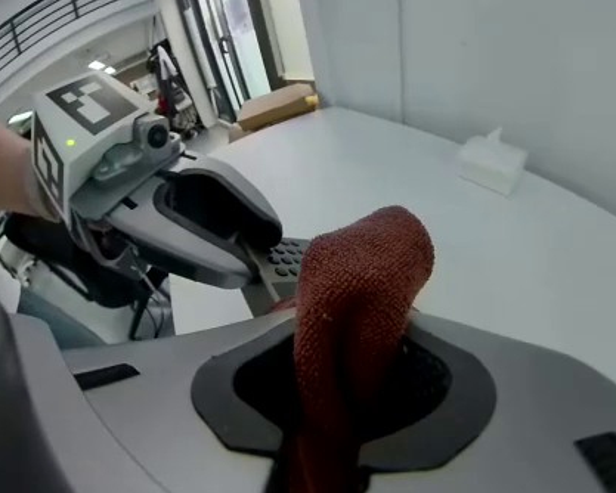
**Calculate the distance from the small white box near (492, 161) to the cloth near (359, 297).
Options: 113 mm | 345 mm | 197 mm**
345 mm

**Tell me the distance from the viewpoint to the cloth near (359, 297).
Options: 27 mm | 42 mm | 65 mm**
65 mm

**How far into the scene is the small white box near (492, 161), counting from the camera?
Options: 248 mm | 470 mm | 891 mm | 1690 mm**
248 mm

